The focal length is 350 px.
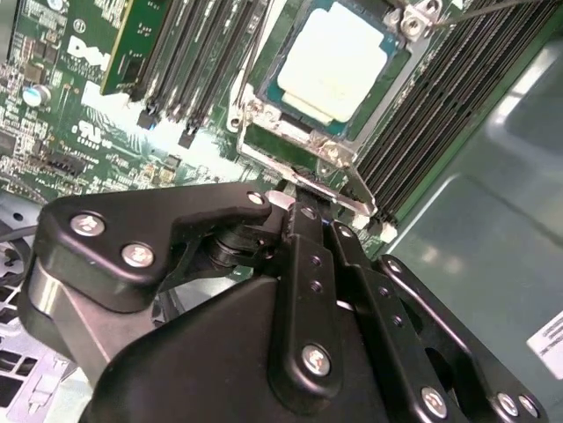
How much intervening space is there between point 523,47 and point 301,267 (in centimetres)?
17.4

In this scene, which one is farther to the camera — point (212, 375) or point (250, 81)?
point (250, 81)

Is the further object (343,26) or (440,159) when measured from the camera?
(440,159)

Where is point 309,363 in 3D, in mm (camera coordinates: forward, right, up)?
(61, 5, -27)

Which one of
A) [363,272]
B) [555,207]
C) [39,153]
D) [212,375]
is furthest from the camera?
[39,153]

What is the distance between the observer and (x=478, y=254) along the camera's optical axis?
16.3 centimetres

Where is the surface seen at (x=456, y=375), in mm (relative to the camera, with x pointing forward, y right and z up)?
(92, 47, -44)

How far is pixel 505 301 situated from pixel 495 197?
0.052m

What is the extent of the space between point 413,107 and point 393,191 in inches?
1.93

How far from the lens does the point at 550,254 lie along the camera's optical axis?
0.440 ft

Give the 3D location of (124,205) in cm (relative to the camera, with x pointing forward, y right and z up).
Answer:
(7.9, -3.5, 0.1)

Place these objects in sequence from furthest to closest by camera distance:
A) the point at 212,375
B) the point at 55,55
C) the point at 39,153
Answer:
1. the point at 39,153
2. the point at 55,55
3. the point at 212,375

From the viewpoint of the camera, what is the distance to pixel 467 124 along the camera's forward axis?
0.191m

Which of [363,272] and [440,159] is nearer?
[363,272]

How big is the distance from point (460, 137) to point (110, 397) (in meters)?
0.203

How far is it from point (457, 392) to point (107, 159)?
187 millimetres

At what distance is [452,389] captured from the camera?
91 millimetres

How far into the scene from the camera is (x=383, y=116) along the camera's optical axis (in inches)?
7.33

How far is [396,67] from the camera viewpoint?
17.4 centimetres

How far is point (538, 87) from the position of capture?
6.87 inches

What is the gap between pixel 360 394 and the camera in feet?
0.225

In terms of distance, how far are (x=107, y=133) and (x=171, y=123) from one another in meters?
0.040

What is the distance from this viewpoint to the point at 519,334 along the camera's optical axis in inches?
5.19
